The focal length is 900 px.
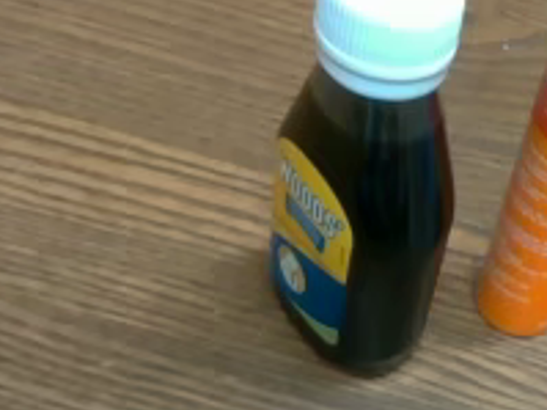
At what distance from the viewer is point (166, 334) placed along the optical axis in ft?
0.845

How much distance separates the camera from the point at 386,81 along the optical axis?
184 millimetres

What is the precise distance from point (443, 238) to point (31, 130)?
153 mm

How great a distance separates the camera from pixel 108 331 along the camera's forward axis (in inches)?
10.16

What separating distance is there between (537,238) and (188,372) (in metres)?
0.101

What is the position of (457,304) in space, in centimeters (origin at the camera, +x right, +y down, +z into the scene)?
(5.6, 3.0, 26.8)

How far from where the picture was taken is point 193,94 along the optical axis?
12.98 inches

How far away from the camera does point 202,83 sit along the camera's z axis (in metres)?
0.334

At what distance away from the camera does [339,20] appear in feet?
0.594

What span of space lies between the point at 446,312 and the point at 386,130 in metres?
0.089

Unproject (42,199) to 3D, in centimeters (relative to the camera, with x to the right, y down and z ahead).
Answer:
(-6.7, -0.1, 29.2)

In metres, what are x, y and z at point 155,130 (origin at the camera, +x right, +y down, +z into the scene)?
(-0.037, -0.024, 0.315)

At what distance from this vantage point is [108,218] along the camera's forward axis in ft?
0.943

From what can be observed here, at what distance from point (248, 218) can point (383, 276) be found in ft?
0.268

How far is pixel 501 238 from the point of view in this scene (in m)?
0.242

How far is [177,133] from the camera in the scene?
31.6 centimetres

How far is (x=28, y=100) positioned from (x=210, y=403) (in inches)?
5.20
